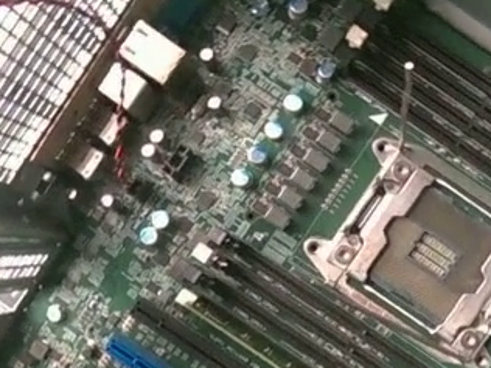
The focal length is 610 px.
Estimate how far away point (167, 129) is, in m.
0.285
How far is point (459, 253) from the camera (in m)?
0.285
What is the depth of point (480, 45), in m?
0.287
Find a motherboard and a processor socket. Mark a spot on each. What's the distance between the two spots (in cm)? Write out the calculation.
Motherboard: pixel (300, 264), depth ≈ 28.8 cm
Processor socket: pixel (431, 255), depth ≈ 28.6 cm
Offset in the image plane ≈ 6.1 cm
Depth offset = 28.8 − 28.6 = 0.2 cm
Total distance = √(offset in the image plane² + depth offset²) = √(6.1² + 0.2²) = 6.1 cm
